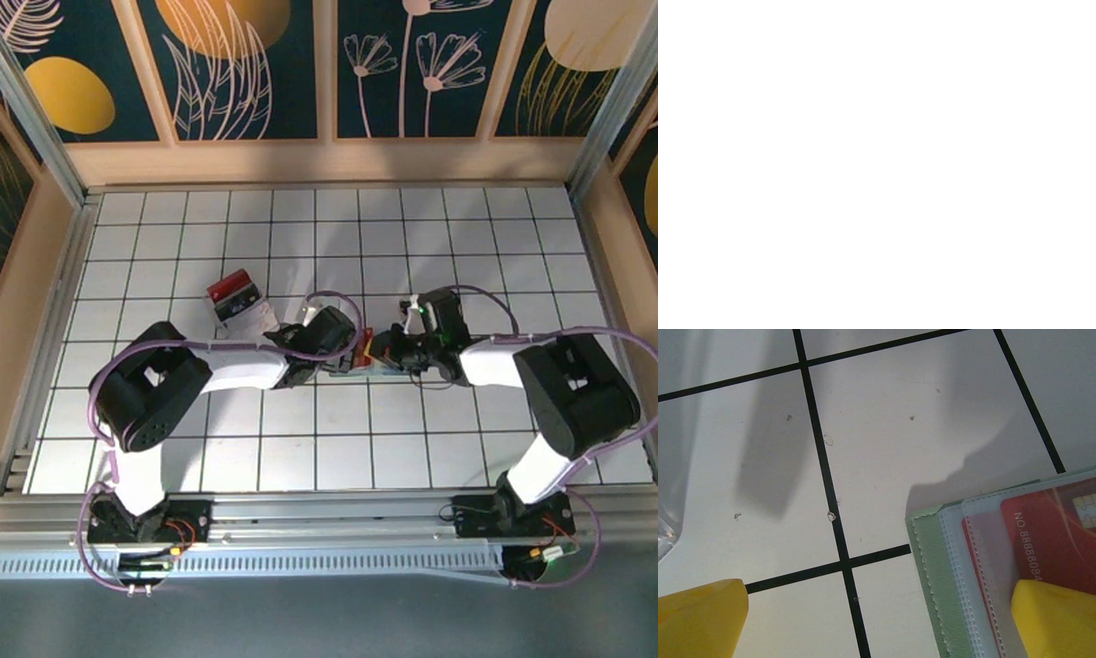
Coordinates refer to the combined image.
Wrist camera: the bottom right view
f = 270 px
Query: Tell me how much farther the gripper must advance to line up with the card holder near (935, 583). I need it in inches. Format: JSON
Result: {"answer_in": 0.4}
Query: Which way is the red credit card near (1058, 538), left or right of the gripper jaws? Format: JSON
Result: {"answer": "right"}
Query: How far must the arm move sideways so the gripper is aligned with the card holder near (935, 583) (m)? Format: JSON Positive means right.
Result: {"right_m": 0.022}
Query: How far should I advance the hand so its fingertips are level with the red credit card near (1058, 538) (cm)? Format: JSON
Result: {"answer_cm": 1.2}
